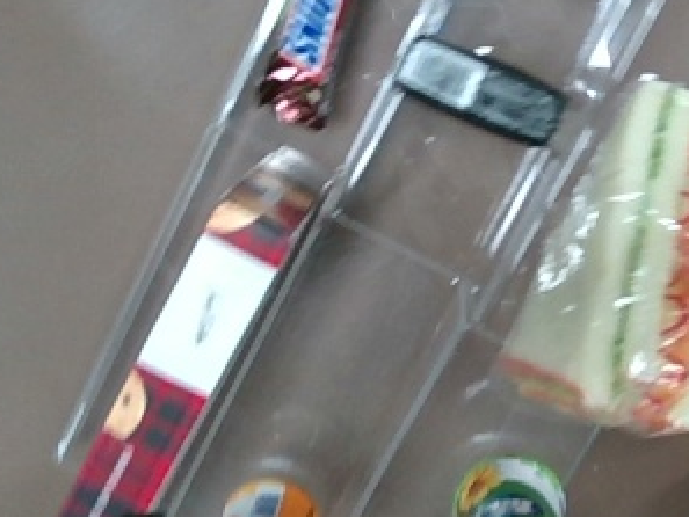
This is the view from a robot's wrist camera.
Between the sandwich seen at (634, 260) and the point at (191, 75), the more distant from the lens is the point at (191, 75).
The distance from the camera to the point at (646, 274) comes out to 30.1 cm.
In the real scene, the point at (156, 288) and the sandwich seen at (634, 260) are separated by 33.6 cm, point to point.
The distance of the point at (89, 469) from the point at (323, 112) is about 21.7 cm.
Depth-wise, of the point at (323, 112) and the point at (156, 288), the nearer is the point at (323, 112).
